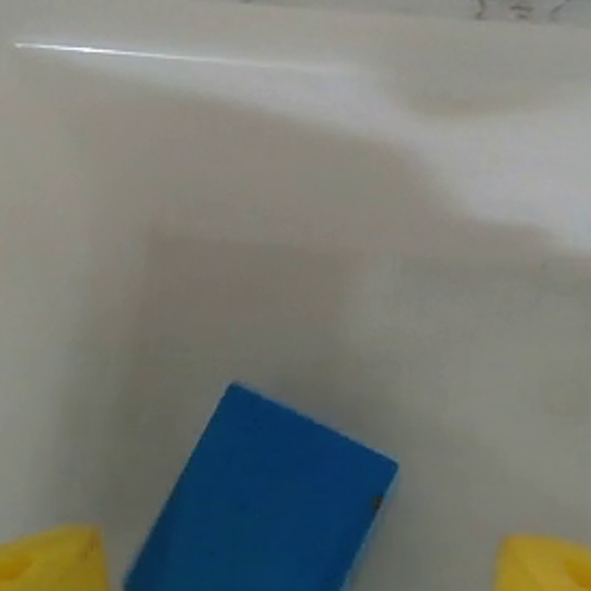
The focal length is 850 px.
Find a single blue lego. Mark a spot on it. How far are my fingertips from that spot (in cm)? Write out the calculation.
Where the fingertips would meet: at (301, 576), depth ≈ 9.3 cm
Single blue lego: at (258, 540), depth ≈ 13.7 cm
Ahead = object depth − fingertip depth = 13.7 − 9.3 = 4.4 cm
Right of the fingertips ≈ -0.7 cm
Down from the fingertips ≈ 1.1 cm
Straight-line distance = √(ahead² + right² + down²) = √(4.4² + (-0.7)² + 1.1²) = 4.6 cm
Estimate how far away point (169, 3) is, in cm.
11.9
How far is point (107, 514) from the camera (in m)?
0.173
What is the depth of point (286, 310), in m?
0.182
